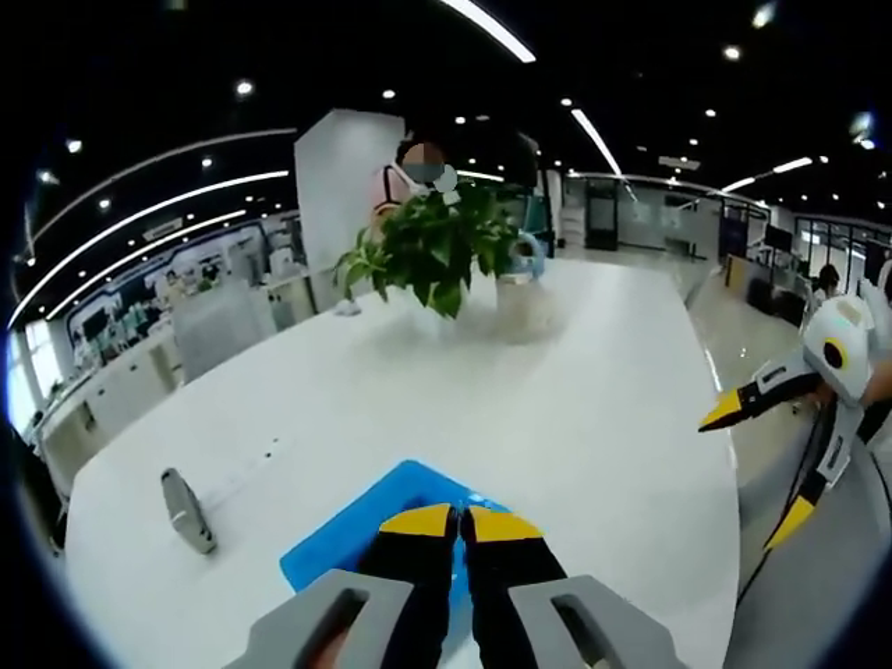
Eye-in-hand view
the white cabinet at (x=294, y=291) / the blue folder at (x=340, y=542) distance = 3460 mm
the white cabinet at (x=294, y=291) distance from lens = 2976 mm
